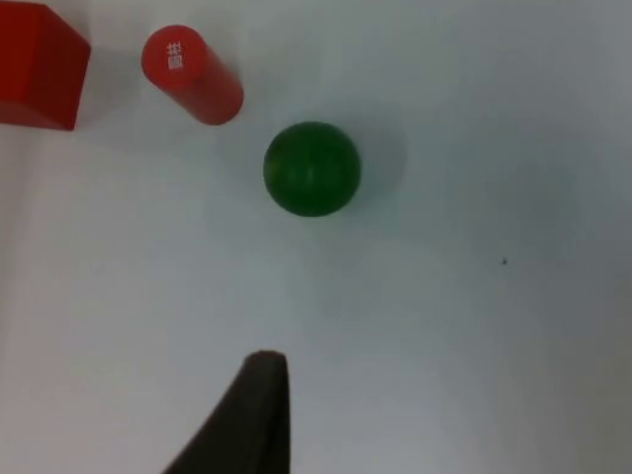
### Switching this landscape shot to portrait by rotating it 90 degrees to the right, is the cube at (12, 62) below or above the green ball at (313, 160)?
Above.

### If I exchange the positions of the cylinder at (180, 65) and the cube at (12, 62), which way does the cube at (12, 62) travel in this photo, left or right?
Right.

